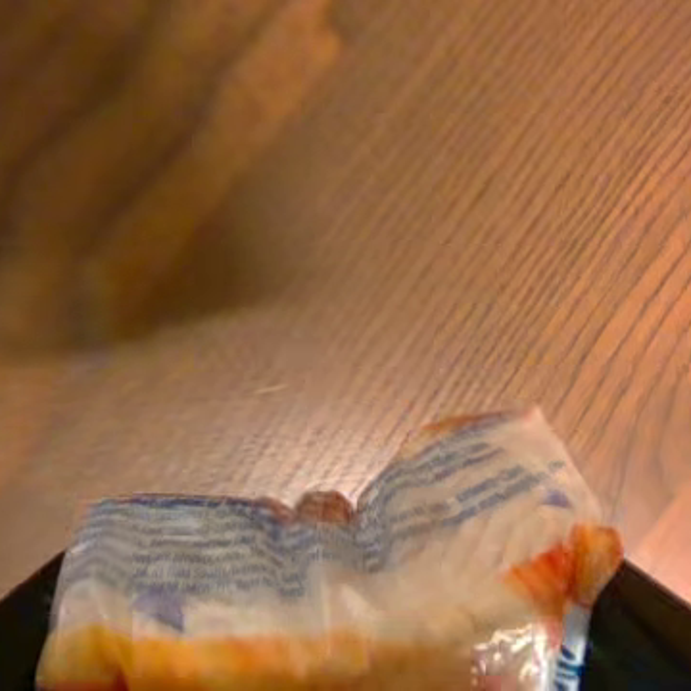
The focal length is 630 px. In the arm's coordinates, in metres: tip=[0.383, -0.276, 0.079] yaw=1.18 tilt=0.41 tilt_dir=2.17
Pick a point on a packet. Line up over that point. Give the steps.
Packet: pixel (421, 588)
Where the gripper would land: (242, 437)
Gap right in the image ~ 0.004 m
Gap up in the image ~ 0.014 m (measured parallel to the ground, though from here the point appears below the landing spot)
Image right, in the arm's axes = (cos(yaw), sin(yaw)) = (cos(1.18), sin(1.18)) = (0.381, 0.925)
Image up, in the arm's axes = (-sin(yaw), cos(yaw)) = (-0.925, 0.381)
Move = gap right * image right + gap up * image up = 0.004 * (0.381, 0.925) + 0.014 * (-0.925, 0.381) = (-0.011, 0.009) m
New position = tip + move = (0.383, -0.276) + (-0.011, 0.009) = (0.372, -0.267) m
Length of the move = sqrt((-0.011)**2 + 0.009**2) = 0.014 m
Already lined up (within 0.02 m)? 0.014 < 0.02, so yes
